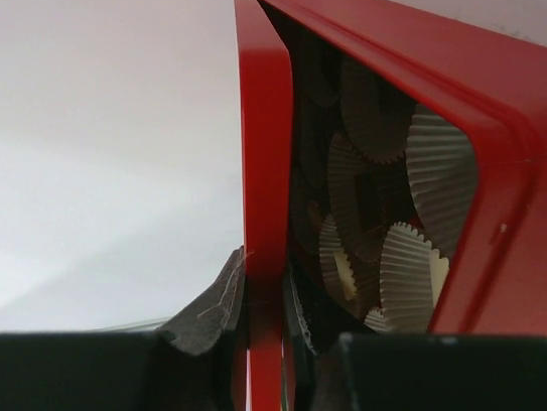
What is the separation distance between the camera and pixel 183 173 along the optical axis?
0.53 meters

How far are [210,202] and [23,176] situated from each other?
0.819 ft

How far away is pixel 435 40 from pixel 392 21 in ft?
0.11

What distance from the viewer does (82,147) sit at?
44.9 cm

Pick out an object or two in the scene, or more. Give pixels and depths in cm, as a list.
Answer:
- cups (410, 273): 19.2 cm
- red lid (263, 113): 9.0 cm
- box (515, 213): 8.4 cm

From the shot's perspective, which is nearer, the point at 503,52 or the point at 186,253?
the point at 503,52

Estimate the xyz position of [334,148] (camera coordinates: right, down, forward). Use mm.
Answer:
(38, -36, 246)

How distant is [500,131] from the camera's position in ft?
0.25

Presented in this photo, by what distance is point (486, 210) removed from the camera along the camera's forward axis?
81 millimetres

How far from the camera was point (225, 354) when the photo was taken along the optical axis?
0.208 feet

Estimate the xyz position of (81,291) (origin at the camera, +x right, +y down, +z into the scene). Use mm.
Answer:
(-398, 178, 807)

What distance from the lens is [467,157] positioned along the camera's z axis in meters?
0.15

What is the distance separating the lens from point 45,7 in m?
0.31

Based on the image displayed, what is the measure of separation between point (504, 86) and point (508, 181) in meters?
0.03

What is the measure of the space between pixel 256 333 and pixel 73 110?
0.37 metres

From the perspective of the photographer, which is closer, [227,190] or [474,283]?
[474,283]

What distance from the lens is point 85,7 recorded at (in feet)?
1.03
